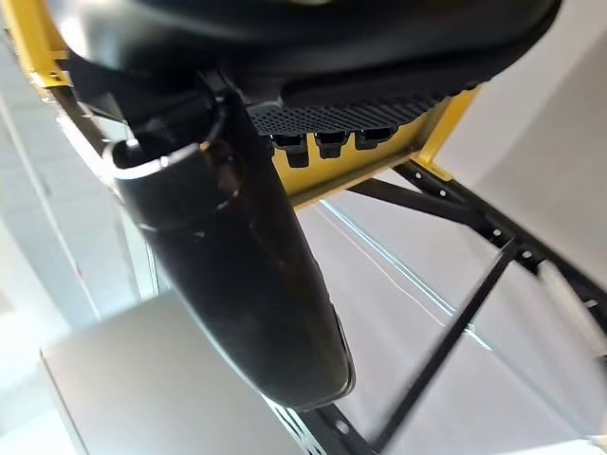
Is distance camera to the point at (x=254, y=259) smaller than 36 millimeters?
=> No
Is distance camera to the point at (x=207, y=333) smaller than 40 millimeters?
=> No
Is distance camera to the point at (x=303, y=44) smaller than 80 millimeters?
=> Yes
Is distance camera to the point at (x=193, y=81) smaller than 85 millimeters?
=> Yes
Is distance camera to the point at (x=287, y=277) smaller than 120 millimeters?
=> Yes
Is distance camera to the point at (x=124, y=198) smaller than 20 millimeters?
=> No
